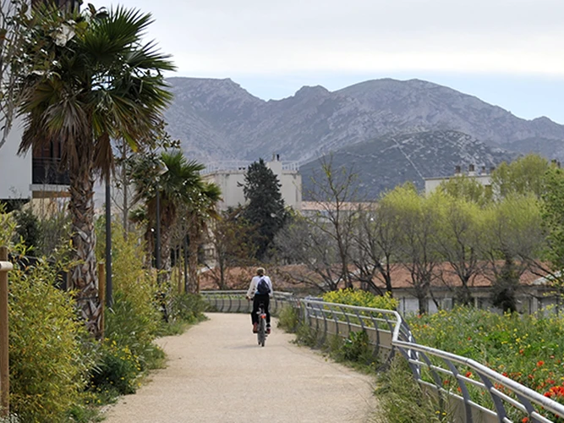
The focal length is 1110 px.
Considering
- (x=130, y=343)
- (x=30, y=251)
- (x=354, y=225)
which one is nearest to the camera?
(x=130, y=343)

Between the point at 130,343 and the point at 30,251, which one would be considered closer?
the point at 130,343

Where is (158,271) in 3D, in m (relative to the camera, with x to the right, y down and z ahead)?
(-3.94, 1.93, 35.68)

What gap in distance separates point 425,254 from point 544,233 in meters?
7.98

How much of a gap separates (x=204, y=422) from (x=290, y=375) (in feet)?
20.1

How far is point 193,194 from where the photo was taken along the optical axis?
1925 inches

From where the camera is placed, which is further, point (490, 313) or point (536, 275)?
point (536, 275)

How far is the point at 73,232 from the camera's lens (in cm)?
1974

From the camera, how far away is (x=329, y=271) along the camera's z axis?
66129 millimetres

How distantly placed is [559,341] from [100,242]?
17.0 metres

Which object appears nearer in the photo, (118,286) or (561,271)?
(118,286)

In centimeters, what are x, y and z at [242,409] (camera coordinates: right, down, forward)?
(-54, 273, 1529)

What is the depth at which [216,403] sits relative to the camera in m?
16.2

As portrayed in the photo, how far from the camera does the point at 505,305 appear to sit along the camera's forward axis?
6411 centimetres

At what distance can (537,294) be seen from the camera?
220 ft

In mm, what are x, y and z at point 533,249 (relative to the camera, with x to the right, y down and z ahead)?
(15194, 2279, 66439)

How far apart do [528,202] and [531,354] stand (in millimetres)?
59764

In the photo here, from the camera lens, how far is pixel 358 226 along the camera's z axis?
66725 millimetres

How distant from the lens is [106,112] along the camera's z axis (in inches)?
720

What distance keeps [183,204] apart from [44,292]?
124ft

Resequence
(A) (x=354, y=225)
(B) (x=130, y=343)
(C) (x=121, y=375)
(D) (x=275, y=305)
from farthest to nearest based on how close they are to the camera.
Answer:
(A) (x=354, y=225)
(D) (x=275, y=305)
(B) (x=130, y=343)
(C) (x=121, y=375)

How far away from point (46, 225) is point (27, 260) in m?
22.6

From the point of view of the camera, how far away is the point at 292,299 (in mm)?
39406
